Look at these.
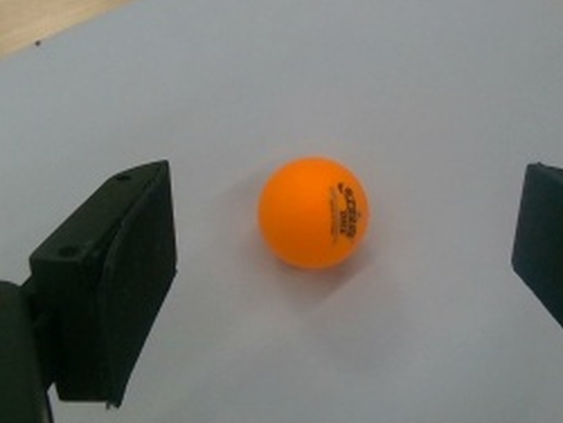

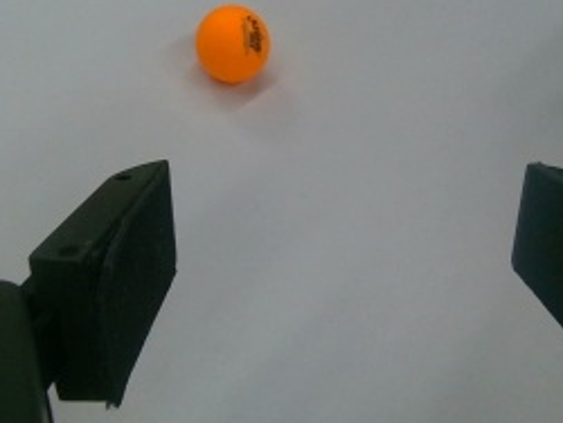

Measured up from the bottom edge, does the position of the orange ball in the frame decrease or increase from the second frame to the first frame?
decrease
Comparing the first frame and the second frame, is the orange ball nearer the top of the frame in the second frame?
yes
